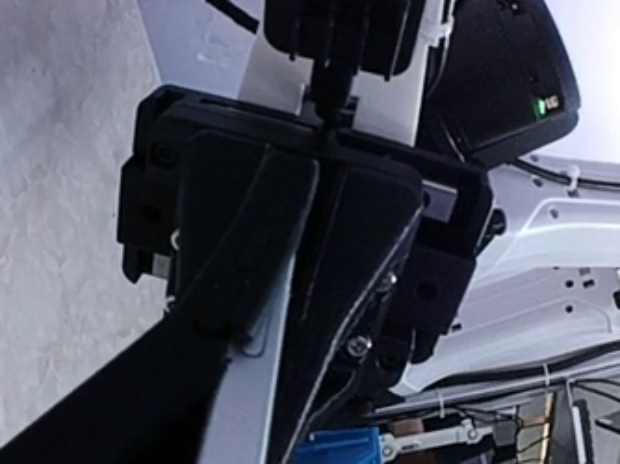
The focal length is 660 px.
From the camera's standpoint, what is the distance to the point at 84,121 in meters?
0.363

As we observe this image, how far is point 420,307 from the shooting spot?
0.596ft

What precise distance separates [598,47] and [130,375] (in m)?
0.674

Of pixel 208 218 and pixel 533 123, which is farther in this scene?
pixel 533 123

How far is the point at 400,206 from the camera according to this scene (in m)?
0.152

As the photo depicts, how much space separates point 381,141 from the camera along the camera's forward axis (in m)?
0.176

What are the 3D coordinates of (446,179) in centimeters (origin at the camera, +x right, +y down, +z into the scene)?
(3.7, -1.4, 17.6)

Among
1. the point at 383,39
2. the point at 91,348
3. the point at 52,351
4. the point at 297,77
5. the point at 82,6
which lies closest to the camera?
the point at 383,39

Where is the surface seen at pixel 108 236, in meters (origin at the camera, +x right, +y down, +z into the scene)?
(-0.118, 0.002, 0.372)

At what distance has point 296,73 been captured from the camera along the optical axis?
16.9cm

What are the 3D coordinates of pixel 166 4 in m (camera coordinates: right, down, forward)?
(-0.129, -0.211, 0.572)

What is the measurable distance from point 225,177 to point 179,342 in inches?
3.06

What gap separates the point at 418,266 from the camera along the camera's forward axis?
17.8cm

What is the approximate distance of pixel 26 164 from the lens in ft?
0.935

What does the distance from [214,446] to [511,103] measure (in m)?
0.191

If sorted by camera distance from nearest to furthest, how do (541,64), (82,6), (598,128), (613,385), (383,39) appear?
(383,39), (541,64), (82,6), (598,128), (613,385)

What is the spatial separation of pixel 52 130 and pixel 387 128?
0.207m

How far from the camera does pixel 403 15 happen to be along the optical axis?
13.3 cm

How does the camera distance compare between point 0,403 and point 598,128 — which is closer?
point 0,403

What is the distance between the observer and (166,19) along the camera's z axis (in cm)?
58.0

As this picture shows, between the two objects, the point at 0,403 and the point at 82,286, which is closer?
the point at 0,403

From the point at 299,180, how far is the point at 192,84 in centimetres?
53.3

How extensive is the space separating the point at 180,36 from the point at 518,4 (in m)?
0.442
